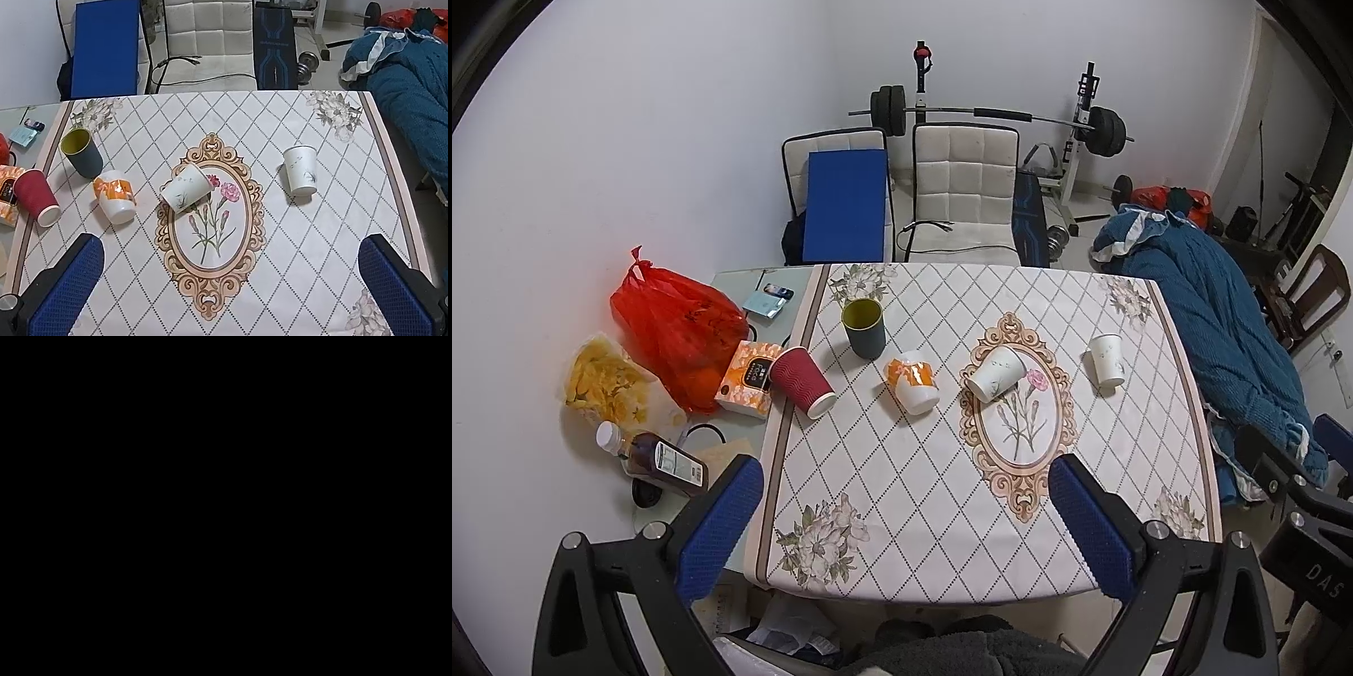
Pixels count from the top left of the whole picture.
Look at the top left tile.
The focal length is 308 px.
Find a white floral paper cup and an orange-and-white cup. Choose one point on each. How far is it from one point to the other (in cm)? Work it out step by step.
White floral paper cup: at (186, 194), depth ≈ 57.7 cm
Orange-and-white cup: at (115, 196), depth ≈ 55.7 cm
Offset across the image ≈ 13.7 cm
Depth offset = 57.7 - 55.7 = 2.0 cm
Distance = √(offset across the image² + depth offset²) = √(13.7² + 2.0²) = 13.8 cm
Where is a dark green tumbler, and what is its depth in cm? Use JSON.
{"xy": [81, 152], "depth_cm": 57.7}
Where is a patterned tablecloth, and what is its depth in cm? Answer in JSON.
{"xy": [283, 288], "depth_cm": 51.3}
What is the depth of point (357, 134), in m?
0.727
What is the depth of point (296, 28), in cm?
233.4
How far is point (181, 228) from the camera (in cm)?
58.8
